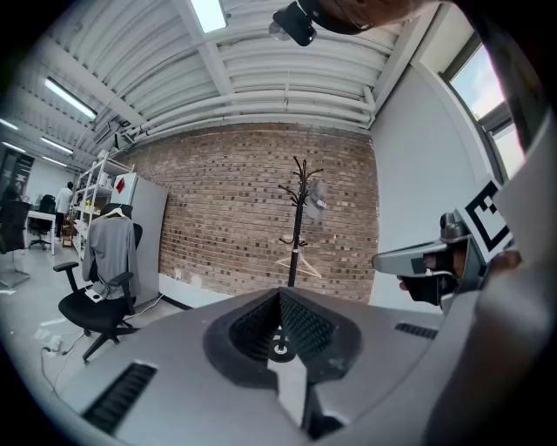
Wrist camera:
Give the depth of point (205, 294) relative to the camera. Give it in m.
1.34 meters
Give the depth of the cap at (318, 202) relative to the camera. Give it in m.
0.88 meters
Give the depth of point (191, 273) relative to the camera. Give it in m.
1.40 meters
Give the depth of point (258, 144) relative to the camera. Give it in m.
1.58 meters
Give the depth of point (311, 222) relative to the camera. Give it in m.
1.43 meters
